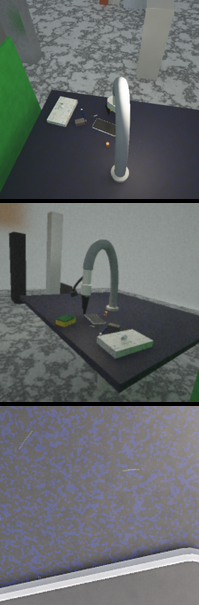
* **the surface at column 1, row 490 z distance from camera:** 135 mm
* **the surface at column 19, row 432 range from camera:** 127 mm
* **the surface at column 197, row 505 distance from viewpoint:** 134 mm
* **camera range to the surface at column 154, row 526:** 137 mm
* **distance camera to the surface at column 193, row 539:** 139 mm
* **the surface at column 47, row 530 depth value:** 140 mm
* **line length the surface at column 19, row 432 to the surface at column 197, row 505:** 69 mm
